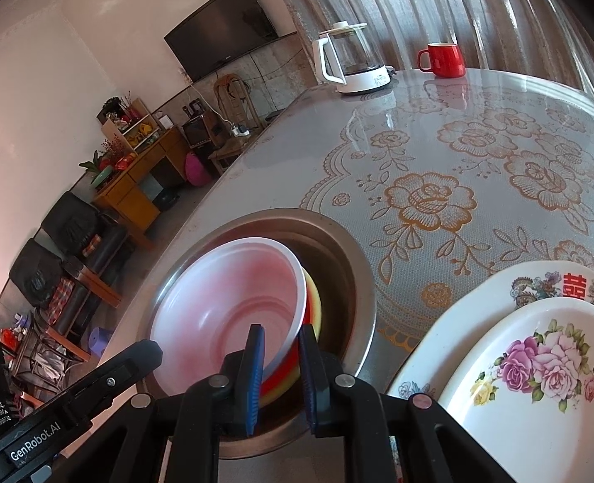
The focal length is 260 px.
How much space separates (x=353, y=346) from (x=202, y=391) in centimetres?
6.6

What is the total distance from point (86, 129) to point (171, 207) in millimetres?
1474

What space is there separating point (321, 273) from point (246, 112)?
2242 mm

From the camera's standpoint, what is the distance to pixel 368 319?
0.110 metres

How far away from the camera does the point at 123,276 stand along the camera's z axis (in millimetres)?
2138

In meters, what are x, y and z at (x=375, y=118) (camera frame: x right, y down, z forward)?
(0.132, -0.207, 0.379)

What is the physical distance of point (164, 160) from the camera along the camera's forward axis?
97.77 inches

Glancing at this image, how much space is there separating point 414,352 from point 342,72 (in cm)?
55.7

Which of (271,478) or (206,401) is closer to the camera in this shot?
(206,401)

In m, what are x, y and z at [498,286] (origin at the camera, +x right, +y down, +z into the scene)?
(0.106, 0.020, 0.101)

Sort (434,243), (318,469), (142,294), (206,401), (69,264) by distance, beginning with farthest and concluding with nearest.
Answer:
(69,264)
(142,294)
(434,243)
(318,469)
(206,401)

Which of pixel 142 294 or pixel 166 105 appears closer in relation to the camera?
pixel 142 294

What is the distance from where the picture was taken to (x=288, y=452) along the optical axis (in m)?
0.117

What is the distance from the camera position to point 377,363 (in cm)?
14.0

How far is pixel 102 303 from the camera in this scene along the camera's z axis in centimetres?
198.3

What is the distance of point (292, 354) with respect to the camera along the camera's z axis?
110mm

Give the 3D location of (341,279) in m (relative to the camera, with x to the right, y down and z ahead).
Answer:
(0.026, 0.022, 0.143)

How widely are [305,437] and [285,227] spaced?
14.5 centimetres

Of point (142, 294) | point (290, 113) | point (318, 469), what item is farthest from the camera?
point (290, 113)

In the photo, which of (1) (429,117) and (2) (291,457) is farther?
(1) (429,117)

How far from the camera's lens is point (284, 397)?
10.9cm

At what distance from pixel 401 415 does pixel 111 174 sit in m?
2.888

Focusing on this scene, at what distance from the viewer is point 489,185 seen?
19.6cm
